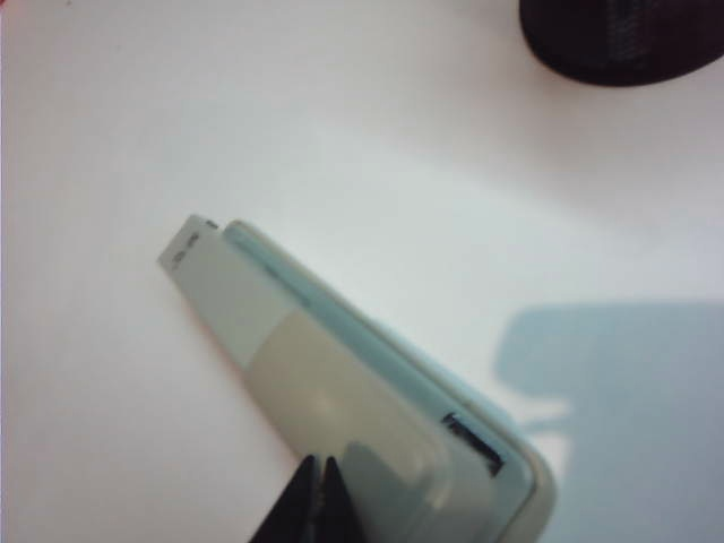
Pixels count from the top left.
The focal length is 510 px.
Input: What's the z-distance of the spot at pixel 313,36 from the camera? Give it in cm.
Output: approx. 23.9 centimeters
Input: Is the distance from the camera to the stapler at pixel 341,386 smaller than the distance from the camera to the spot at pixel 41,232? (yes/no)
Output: yes
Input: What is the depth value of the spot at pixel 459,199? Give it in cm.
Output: approx. 18.3 centimeters
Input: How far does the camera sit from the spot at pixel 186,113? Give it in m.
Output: approx. 0.261 meters
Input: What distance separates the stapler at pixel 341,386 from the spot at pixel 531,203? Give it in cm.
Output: approx. 9.3 centimeters
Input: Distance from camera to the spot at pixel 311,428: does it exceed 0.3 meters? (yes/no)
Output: no
